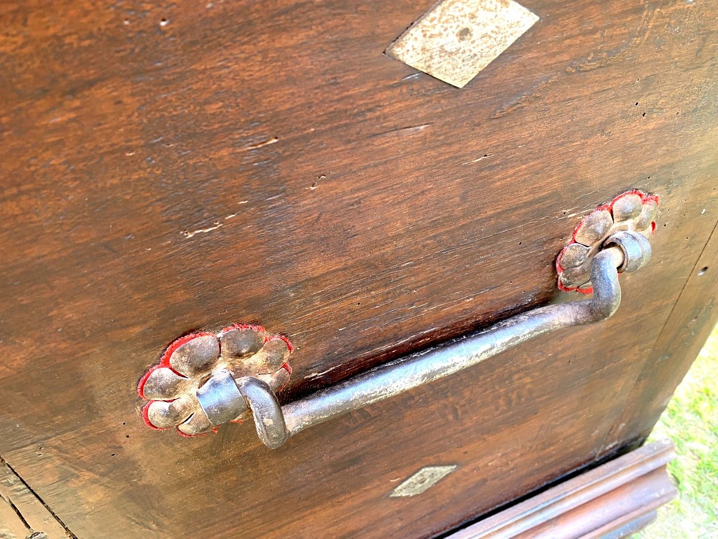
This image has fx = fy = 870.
Depth reading at the iron handle bar?
35.2cm

Depth reading at the flower-shaped metal plate at pixel (x=206, y=369)?
31.3cm

Tell me how long the iron handle bar is, end to end.
17.2cm

